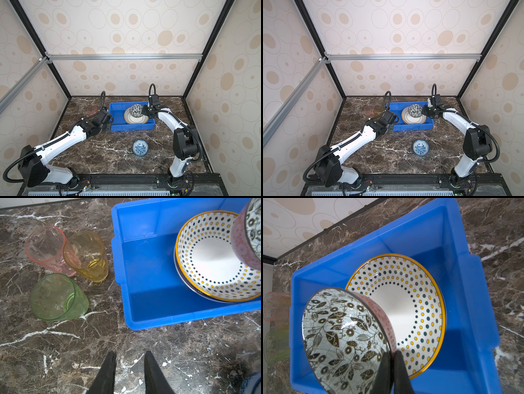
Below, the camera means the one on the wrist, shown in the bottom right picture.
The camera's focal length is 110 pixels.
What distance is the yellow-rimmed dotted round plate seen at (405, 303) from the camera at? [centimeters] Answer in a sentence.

In this image, the depth of the yellow-rimmed dotted round plate seen at (405, 303) is roughly 20.6 centimeters.

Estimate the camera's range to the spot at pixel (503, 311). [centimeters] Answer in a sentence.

Seen from the camera, the spot at pixel (503, 311) lies at a depth of 17.5 centimeters.

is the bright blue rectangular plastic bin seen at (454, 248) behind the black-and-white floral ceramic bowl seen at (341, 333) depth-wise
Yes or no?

No

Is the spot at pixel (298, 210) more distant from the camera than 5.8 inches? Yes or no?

Yes

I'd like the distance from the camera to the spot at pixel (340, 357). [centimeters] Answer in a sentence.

The spot at pixel (340, 357) is at a depth of 14.7 centimeters.

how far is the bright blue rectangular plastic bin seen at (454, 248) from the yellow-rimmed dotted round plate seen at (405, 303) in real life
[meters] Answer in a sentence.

The segment joining the yellow-rimmed dotted round plate seen at (405, 303) and the bright blue rectangular plastic bin seen at (454, 248) has a length of 0.113 meters.

